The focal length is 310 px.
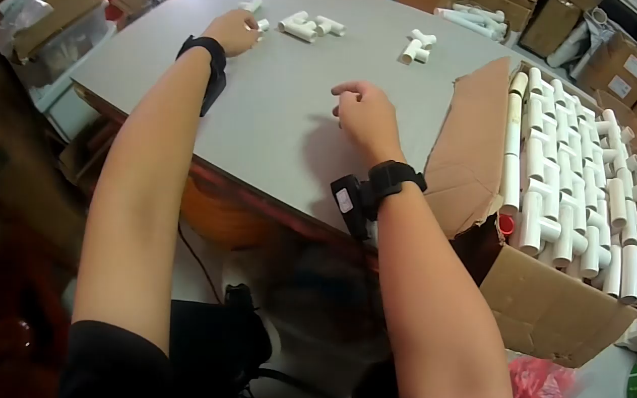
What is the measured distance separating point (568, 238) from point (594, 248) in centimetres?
4.7

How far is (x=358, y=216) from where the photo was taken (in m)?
0.318

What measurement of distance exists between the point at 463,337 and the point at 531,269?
0.395 ft

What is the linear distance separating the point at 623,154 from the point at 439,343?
1.440 feet

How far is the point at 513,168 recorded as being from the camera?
0.302m

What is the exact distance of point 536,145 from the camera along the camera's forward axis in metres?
0.326

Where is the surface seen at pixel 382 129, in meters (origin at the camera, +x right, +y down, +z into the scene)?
(0.068, -0.074, 0.321)

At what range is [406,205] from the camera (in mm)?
270

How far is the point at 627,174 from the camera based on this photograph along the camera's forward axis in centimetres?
28.4

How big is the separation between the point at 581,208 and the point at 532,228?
0.095 m

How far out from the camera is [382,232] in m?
0.280

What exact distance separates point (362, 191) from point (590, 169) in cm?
32.9

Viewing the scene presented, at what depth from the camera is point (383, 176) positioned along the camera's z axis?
0.947ft

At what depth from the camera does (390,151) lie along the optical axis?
0.301 meters

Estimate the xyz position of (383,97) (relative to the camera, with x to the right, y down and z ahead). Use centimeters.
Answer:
(7.5, -12.0, 34.7)

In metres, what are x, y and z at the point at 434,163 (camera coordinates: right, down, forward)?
(0.155, -0.048, 0.397)

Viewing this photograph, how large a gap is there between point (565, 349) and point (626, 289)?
0.354 feet

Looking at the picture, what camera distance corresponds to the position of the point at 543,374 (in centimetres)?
67.2
